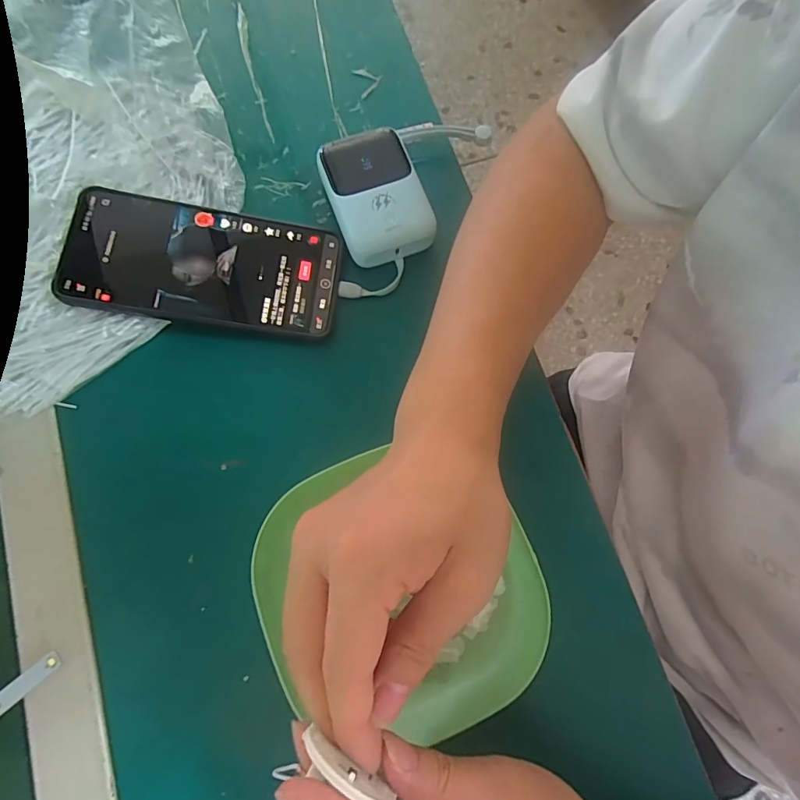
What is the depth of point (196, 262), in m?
0.28
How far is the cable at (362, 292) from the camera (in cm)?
29.9
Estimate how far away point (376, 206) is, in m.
0.29
